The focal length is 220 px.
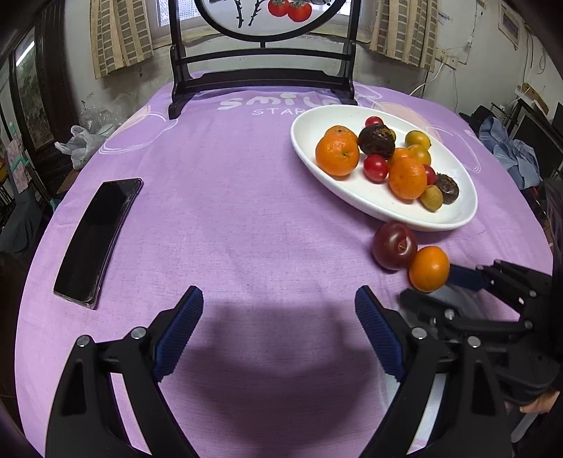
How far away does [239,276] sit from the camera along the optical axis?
6.32 inches

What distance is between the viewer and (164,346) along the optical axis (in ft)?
0.21

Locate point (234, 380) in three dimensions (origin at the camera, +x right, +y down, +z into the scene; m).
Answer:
(-0.029, 0.098, 0.117)

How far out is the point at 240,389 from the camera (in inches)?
4.44

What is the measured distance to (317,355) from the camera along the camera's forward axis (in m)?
0.13

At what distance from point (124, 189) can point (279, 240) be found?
0.634ft

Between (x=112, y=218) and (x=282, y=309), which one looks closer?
(x=282, y=309)

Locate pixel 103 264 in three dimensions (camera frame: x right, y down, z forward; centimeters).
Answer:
(-16.4, 3.0, 15.3)

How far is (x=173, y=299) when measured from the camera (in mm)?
147

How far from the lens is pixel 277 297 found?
0.501ft

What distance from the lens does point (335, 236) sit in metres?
0.18

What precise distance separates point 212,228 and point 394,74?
3.895 ft

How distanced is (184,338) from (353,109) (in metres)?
0.37

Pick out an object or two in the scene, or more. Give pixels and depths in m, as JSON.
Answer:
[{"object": "small orange", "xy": [429, 268], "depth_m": 0.136}, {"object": "black phone", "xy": [98, 239], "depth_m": 0.165}, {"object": "dark wooden stand", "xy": [262, 81], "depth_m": 0.360}, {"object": "purple tablecloth", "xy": [246, 211], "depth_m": 0.198}, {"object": "dark red plum", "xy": [394, 245], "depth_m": 0.143}, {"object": "white oval plate", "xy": [355, 197], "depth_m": 0.164}]

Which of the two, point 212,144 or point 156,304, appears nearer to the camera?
point 156,304

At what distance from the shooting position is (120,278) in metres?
0.15

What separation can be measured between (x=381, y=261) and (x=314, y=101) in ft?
1.10

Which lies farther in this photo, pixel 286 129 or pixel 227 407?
pixel 286 129
